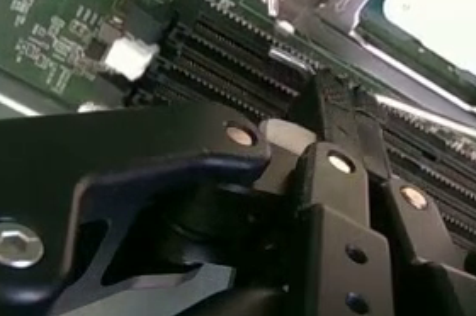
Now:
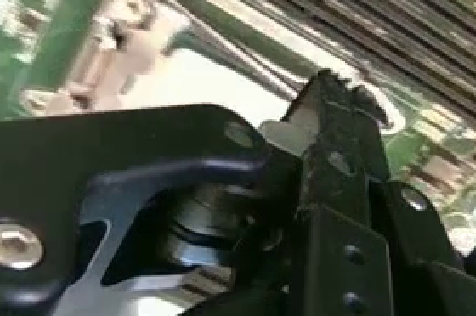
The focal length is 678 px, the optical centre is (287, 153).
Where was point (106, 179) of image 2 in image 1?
on the gripper
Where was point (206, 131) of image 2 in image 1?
on the gripper
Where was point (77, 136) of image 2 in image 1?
on the gripper
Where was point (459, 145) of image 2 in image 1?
out of view
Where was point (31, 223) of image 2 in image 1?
on the gripper
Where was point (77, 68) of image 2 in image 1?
out of view
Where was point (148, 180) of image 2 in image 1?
on the gripper
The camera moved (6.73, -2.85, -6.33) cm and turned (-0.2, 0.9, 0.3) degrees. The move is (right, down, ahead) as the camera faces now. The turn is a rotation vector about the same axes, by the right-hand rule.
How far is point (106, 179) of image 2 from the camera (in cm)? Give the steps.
Match in image 1: it moves with the camera, so can't triangulate
Depth ≈ 8.7 cm
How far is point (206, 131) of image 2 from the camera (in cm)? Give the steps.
Match in image 1: it moves with the camera, so can't triangulate
Depth ≈ 10.6 cm
